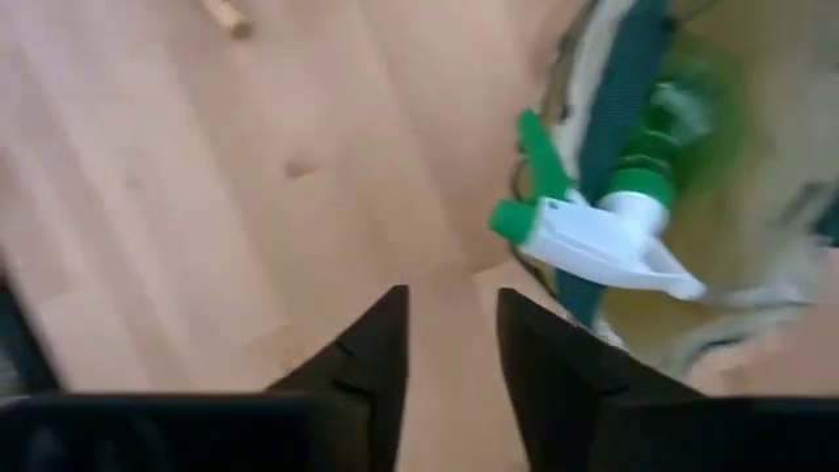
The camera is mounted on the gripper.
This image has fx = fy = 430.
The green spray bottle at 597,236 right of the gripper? Yes
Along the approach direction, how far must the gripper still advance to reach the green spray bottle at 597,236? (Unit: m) Approximately 0.056 metres
